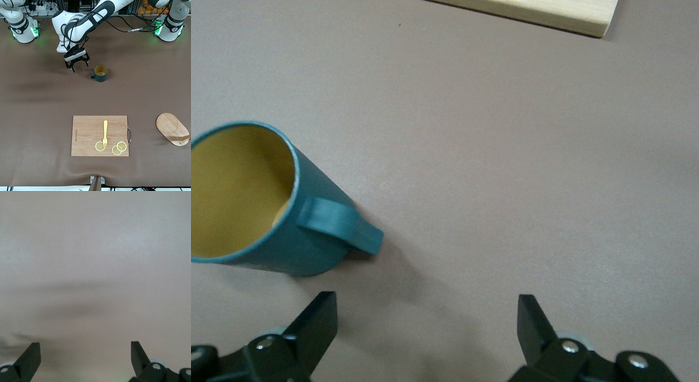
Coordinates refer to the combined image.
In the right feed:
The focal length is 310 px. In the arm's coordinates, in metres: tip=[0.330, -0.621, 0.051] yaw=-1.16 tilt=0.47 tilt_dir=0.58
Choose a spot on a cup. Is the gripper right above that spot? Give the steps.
Cup: at (263, 203)
Going straight down, the gripper lands at: (440, 312)
Offset right in the image ≈ -0.129 m
Offset up in the image ≈ 0.078 m
Image right, in the arm's axes = (cos(yaw), sin(yaw)) = (cos(-1.16), sin(-1.16)) = (0.399, -0.917)
Image up, in the arm's axes = (-sin(yaw), cos(yaw)) = (0.917, 0.399)
Move = offset right × image right + offset up × image up = -0.129 × (0.399, -0.917) + 0.078 × (0.917, 0.399) = (0.020, 0.149) m
Goal = tip + move = (0.330, -0.621) + (0.020, 0.149) = (0.350, -0.472) m
Length of the move = √(0.020² + 0.149²) = 0.150 m
Lined up (within 0.02 m)? 0.150 ≥ 0.02, so no
